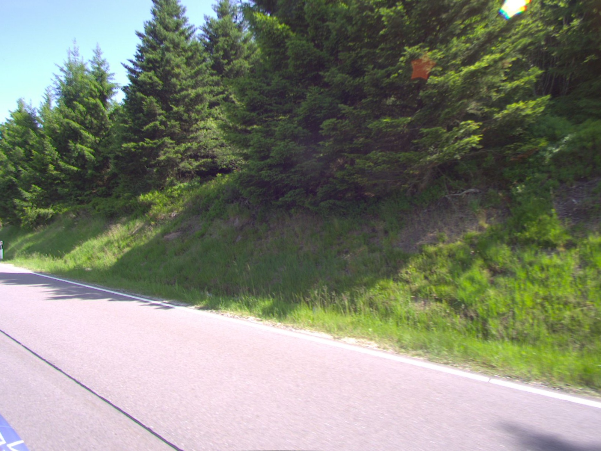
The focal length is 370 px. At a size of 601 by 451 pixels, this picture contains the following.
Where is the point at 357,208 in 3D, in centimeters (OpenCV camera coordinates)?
(152, -44, 1012)

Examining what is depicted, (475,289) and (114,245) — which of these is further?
(114,245)

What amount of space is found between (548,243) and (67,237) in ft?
77.8

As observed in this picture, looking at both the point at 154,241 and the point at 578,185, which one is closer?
the point at 578,185

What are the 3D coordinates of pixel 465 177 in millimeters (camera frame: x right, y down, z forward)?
(3848, -1087, 8948)

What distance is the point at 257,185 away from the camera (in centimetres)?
1095

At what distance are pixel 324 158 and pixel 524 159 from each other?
5.32m

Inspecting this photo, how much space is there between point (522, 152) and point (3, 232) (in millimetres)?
43595

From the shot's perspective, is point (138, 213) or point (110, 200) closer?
point (138, 213)

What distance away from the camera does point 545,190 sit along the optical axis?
7.58 m

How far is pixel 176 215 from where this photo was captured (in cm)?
1620

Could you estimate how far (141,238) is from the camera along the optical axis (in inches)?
640

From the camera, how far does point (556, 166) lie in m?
7.73

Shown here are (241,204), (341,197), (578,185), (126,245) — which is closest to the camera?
(578,185)

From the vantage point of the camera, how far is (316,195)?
11.4m

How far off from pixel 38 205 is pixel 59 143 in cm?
539

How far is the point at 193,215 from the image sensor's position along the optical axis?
50.5 feet

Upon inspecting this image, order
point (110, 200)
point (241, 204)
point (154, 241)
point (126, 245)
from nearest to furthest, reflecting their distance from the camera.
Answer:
point (241, 204) → point (154, 241) → point (126, 245) → point (110, 200)

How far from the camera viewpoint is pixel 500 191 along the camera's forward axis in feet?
27.7

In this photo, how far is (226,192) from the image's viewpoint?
14.5m

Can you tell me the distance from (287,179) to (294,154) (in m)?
0.74

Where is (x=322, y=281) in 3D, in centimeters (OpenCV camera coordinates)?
(49, 122, 851)

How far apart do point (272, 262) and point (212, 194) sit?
230 inches
